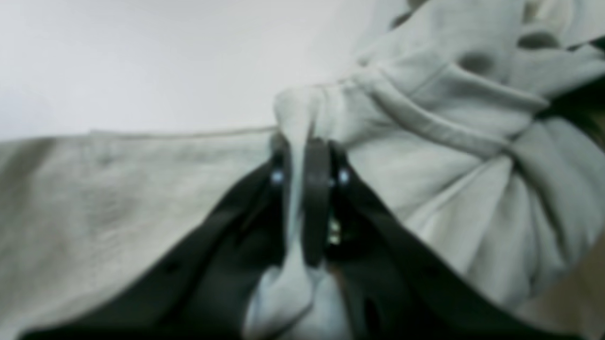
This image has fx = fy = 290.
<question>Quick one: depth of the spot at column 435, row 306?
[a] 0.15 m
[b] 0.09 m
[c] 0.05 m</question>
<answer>c</answer>
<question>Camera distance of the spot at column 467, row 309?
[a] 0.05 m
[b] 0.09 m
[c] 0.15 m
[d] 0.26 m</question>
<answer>a</answer>
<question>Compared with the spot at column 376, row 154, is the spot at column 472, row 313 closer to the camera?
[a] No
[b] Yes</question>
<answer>b</answer>
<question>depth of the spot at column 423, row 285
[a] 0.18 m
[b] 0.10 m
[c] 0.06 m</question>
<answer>c</answer>
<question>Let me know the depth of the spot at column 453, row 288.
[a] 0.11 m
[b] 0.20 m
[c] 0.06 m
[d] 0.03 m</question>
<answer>c</answer>
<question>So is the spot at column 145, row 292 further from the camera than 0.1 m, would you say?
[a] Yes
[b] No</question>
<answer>b</answer>
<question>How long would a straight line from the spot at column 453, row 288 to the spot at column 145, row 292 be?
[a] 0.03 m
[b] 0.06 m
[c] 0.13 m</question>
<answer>b</answer>
